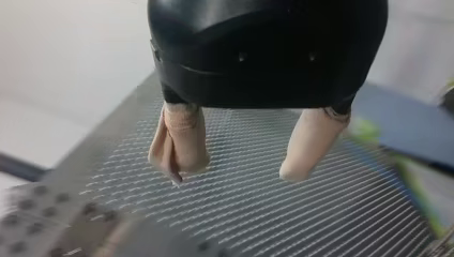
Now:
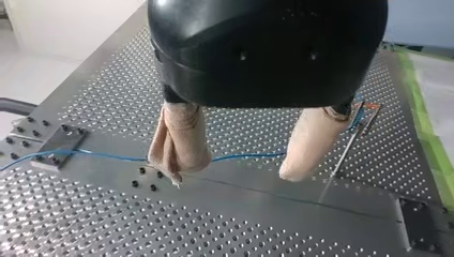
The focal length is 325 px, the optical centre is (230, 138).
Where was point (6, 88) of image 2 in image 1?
out of view
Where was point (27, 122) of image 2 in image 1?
[38, 193]
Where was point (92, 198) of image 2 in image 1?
out of view
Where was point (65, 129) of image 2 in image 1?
[94, 209]
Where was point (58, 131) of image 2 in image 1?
[84, 211]
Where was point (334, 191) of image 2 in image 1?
out of view
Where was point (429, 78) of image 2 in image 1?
[429, 188]
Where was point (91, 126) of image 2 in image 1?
[124, 208]
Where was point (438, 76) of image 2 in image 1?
[434, 186]
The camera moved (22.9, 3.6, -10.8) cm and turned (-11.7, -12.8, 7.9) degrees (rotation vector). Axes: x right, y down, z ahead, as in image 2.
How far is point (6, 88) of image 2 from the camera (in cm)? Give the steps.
In image 1: out of view, so can't triangulate
Estimated depth ≈ 169.2 cm
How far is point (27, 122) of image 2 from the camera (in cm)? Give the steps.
In image 1: (38, 193)
Lens distortion: small
Corrected for the turn = (38, 193) rotated by (11.7, 12.8, -7.9) degrees = (132, 142)
Disparity in x = 132 − 27 = 105 px
Pixels from centre = 132 − 230 = -98 px
Depth = (focal length × move right − pixels from centre × move ahead) / disparity = (325 × 22.9 − (-98) × (-10.8)) / 105 = (7442.5 − 1058.4) / 105 = 6384.1 / 105 = 60.8 cm
